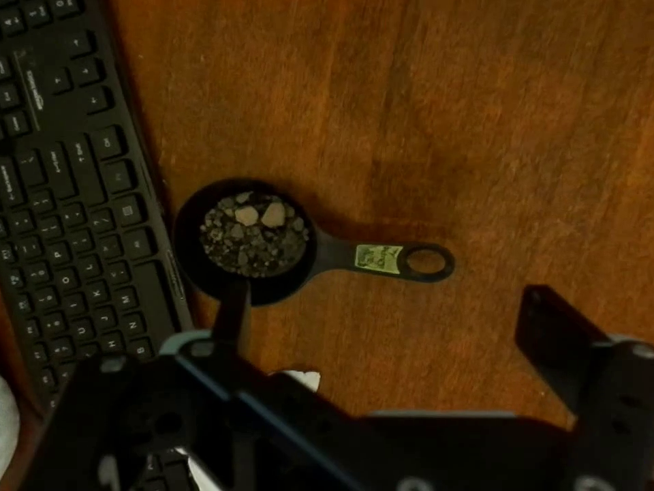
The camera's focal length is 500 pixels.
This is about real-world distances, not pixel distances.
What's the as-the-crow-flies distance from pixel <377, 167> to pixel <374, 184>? 0.4 in.
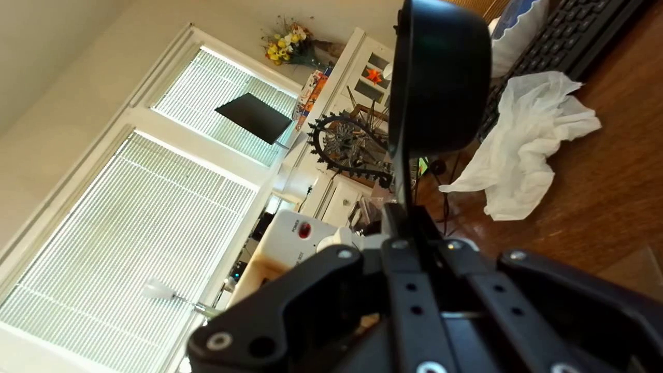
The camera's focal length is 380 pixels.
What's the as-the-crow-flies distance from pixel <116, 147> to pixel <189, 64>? 27.1 in.
